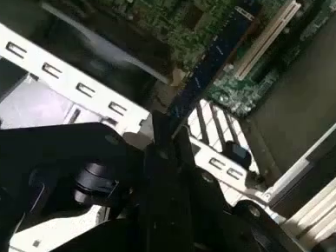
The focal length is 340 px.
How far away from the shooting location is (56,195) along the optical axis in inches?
3.82

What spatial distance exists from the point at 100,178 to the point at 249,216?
0.048 metres

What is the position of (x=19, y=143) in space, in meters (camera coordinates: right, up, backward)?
(-0.039, -0.004, -0.088)

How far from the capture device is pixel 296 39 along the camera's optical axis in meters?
0.386

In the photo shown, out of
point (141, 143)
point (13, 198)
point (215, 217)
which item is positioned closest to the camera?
point (13, 198)

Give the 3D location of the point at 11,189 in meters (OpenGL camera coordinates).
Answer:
(-0.035, -0.014, -0.073)

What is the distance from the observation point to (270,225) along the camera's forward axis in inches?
4.30

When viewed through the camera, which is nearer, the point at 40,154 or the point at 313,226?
the point at 40,154

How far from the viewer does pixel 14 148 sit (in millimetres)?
86

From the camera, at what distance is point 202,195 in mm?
106

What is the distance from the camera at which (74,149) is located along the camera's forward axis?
0.320ft

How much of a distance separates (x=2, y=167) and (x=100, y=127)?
42 millimetres

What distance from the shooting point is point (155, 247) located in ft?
0.233

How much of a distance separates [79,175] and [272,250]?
61 mm

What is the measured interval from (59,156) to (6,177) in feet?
0.059

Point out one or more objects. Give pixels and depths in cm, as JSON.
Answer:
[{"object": "ram", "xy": [210, 67], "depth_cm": 14.3}]

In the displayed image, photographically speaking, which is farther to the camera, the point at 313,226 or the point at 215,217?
the point at 313,226

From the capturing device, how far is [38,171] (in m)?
0.085
